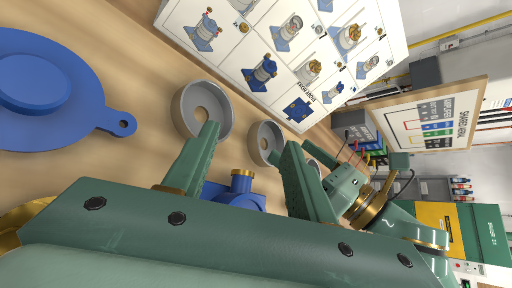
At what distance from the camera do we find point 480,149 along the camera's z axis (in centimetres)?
347.4

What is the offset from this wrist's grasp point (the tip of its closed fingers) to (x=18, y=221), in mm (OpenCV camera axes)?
(-187, 63, 13)

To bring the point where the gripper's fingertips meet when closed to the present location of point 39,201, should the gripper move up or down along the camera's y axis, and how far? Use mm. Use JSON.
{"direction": "down", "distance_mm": 49}

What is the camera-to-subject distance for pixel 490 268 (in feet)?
9.842

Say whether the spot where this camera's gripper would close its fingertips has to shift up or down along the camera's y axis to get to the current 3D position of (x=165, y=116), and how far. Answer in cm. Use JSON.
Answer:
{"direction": "up", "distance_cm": 3.6}

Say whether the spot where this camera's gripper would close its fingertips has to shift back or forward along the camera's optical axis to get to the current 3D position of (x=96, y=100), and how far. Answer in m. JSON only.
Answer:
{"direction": "forward", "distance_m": 0.057}

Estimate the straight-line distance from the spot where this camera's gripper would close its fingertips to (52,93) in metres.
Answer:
0.164

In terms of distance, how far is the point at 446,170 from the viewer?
3.661m

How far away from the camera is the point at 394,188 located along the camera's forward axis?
3860 mm

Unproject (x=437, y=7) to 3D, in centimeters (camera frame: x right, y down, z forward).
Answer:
(129.9, -97.7, 148.0)

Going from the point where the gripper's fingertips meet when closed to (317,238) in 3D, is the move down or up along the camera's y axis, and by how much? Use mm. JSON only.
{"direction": "down", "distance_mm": 30}

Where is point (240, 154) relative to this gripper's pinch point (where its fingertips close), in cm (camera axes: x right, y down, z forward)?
(-2.5, 2.0, 22.6)

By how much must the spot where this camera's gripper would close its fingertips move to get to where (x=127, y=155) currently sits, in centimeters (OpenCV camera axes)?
(-14.4, 1.4, 8.5)

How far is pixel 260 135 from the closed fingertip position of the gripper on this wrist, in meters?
0.267

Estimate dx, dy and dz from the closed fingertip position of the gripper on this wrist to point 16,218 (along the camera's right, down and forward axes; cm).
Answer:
(-18.8, 6.1, 1.3)

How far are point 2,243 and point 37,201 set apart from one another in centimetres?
3.4

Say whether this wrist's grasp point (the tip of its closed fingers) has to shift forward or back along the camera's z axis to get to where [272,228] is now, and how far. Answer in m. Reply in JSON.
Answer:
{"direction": "back", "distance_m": 0.091}

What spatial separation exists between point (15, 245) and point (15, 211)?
0.087 ft

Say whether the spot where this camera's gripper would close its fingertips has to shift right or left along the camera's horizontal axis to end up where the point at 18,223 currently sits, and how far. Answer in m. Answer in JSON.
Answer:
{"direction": "left", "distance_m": 0.187}

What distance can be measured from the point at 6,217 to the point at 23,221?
0.010m
